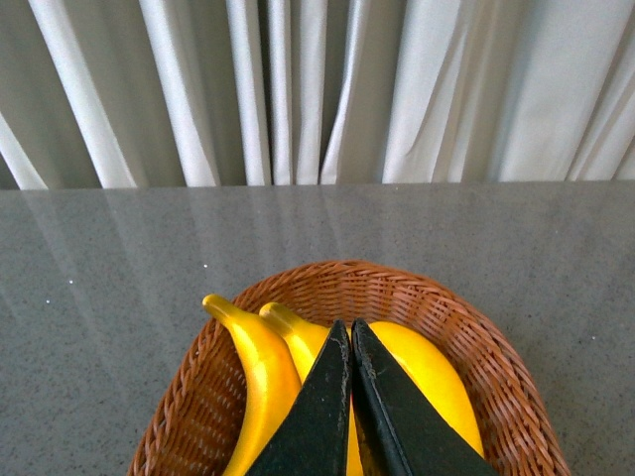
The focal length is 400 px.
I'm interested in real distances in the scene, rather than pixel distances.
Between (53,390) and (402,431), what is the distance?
0.375 meters

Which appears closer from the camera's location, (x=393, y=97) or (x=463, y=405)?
(x=463, y=405)

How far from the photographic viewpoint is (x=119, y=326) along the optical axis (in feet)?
1.291

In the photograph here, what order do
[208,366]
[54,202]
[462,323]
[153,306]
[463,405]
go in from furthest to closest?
[54,202]
[153,306]
[462,323]
[208,366]
[463,405]

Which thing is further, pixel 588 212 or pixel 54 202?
pixel 54 202

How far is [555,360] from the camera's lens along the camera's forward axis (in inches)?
13.81

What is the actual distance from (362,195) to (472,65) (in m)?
0.226

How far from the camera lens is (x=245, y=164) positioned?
625mm

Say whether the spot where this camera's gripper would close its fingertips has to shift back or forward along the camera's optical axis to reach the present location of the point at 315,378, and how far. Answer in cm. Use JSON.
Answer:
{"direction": "back", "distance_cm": 2.5}

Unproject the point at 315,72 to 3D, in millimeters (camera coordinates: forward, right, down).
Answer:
(523, -3, -226)

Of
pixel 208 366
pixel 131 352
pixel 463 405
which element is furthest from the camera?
pixel 131 352

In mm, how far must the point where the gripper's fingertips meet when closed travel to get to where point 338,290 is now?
259

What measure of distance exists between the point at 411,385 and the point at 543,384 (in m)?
0.324

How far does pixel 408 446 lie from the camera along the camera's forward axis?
2.37 inches

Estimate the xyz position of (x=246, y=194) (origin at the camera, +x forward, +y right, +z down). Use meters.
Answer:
(0.609, -0.109, -0.074)

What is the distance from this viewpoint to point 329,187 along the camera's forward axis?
621mm

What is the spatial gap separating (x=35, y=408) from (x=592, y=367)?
1.559 ft

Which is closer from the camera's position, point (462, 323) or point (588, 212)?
point (462, 323)

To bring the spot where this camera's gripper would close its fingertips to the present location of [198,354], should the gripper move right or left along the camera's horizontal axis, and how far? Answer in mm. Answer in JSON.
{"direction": "left", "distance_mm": 93}

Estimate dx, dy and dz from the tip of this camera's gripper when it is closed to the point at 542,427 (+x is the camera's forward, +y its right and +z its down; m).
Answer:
(0.136, 0.128, 0.090)

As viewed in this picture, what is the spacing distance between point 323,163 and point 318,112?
81 millimetres

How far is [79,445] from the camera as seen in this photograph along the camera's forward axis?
296mm

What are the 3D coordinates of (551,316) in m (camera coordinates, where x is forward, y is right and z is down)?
(0.392, 0.234, 0.074)

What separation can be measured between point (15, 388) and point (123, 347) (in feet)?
0.288

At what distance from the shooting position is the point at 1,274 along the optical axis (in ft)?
1.514

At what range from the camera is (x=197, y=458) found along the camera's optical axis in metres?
0.256

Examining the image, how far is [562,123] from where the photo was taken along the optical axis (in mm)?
552
